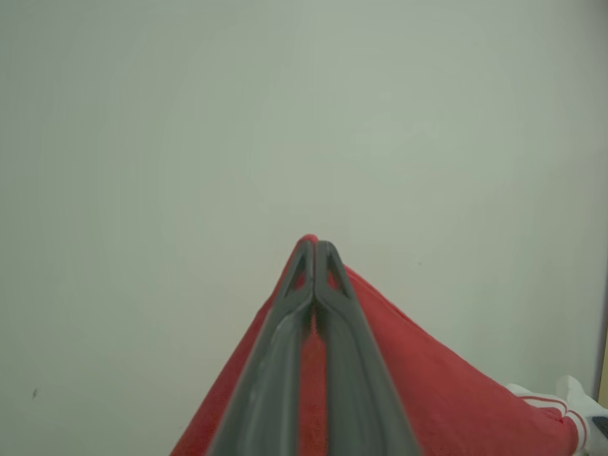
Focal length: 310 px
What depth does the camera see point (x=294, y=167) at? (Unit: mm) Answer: 465
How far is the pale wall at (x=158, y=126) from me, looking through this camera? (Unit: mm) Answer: 384
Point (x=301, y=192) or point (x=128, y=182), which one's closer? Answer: point (x=128, y=182)
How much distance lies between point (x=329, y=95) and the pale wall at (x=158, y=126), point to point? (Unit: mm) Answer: 257
